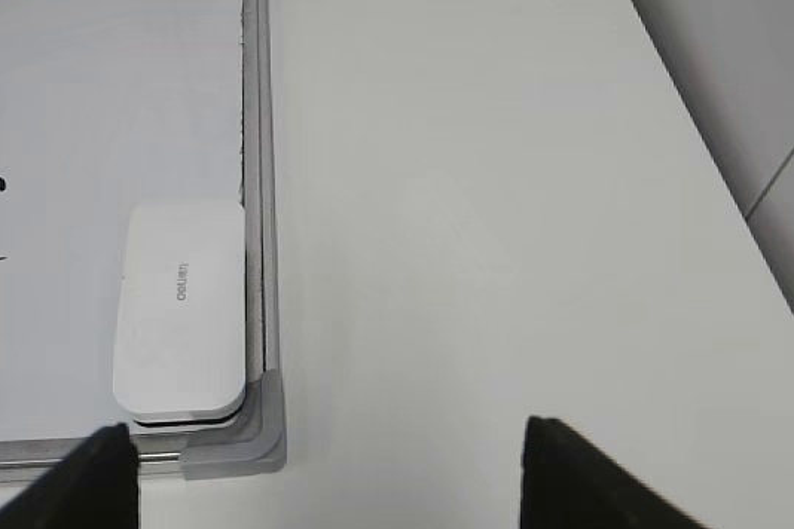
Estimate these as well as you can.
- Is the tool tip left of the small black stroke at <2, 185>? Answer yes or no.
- No
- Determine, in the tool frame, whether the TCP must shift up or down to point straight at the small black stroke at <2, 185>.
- It's down in the gripper's frame.
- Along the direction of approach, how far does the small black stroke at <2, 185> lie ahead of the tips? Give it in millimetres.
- Around 335 mm forward.
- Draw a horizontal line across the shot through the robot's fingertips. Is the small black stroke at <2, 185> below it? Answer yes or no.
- No.
